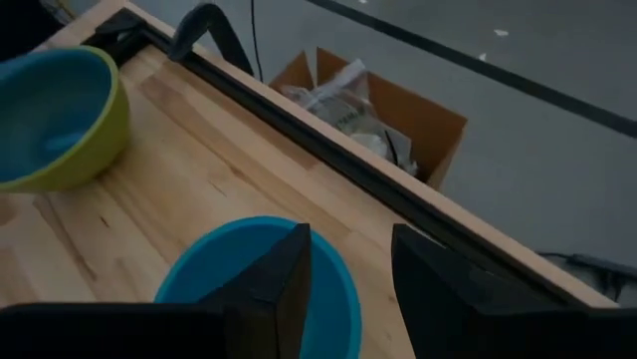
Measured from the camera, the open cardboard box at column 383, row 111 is 576 mm away.
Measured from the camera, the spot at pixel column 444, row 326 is 68 mm away.
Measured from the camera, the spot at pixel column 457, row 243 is 275 mm away.
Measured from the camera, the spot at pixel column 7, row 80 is 369 mm away.
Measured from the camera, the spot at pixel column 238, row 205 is 341 mm away.
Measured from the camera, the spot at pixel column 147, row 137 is 410 mm away.
